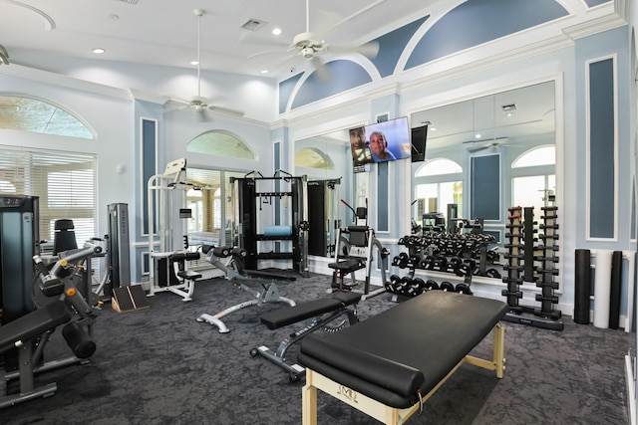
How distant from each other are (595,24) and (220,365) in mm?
5013

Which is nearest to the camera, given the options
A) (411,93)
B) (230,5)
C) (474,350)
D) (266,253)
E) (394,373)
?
(394,373)

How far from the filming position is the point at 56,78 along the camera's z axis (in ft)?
14.7

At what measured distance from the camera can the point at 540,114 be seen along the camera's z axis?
416 cm

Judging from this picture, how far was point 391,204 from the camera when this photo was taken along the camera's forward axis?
17.1ft

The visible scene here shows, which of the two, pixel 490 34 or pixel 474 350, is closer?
pixel 474 350

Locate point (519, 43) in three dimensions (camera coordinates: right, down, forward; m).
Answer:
(2.52, -2.12, 4.03)

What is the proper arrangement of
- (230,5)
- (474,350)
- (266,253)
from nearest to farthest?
(474,350), (230,5), (266,253)

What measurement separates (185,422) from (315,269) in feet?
15.7

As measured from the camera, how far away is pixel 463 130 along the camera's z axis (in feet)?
17.0

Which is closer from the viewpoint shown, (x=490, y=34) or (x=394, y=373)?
(x=394, y=373)

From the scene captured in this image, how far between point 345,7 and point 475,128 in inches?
105

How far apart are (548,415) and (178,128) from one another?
242 inches

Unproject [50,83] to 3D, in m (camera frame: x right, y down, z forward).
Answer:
(-3.76, -1.81, 4.50)

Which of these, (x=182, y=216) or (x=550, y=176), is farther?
(x=182, y=216)

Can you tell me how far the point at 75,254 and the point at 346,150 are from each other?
5036 millimetres

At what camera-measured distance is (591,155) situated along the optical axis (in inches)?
137

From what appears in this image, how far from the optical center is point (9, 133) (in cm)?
419

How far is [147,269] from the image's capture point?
5.25 meters

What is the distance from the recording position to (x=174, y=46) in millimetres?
4980

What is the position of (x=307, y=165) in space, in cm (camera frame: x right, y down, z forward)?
(-26, -104, 716)

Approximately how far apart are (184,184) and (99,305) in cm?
212

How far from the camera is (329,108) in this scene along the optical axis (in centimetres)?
609
